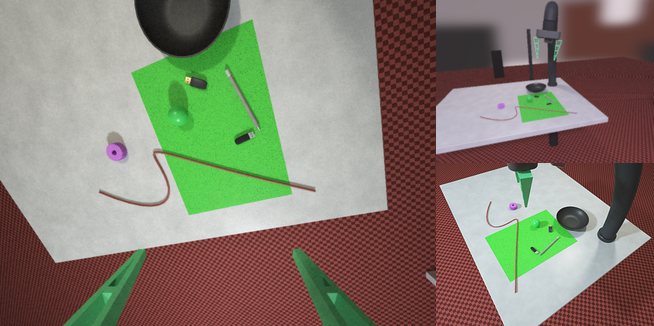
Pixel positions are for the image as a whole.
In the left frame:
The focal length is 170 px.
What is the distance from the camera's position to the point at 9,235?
159.2 cm

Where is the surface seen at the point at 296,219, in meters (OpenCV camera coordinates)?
(0.193, 0.137, 0.423)

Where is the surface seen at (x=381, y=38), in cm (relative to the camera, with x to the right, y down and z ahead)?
(75.4, -57.6, 79.7)

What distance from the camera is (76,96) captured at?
1.353 ft

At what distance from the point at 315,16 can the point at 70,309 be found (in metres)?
2.89

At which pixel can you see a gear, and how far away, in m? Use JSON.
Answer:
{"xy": [116, 151], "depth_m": 0.419}

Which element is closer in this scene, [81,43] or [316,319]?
[81,43]

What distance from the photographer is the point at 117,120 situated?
1.361 ft

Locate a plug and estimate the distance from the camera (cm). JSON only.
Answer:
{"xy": [196, 83], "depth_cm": 35.6}

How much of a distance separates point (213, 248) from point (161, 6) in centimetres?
134.9

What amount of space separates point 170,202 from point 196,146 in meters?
0.17

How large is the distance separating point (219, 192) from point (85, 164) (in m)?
0.37

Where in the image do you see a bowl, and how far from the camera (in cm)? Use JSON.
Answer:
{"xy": [182, 24], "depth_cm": 33.3}

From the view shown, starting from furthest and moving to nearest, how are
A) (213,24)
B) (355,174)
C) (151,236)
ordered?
(151,236) → (355,174) → (213,24)

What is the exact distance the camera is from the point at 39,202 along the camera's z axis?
1.746 feet

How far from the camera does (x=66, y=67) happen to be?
39.5 centimetres

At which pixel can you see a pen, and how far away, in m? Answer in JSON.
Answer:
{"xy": [242, 99], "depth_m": 0.353}

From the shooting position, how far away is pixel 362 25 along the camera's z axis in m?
0.30

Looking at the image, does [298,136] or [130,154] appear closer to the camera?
[298,136]

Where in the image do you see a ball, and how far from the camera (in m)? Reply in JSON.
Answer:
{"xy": [178, 114], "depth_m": 0.348}

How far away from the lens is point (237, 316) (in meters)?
1.47

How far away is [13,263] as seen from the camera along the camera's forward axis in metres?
1.71

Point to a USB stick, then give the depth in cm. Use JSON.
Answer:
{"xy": [244, 137], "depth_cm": 37.6}
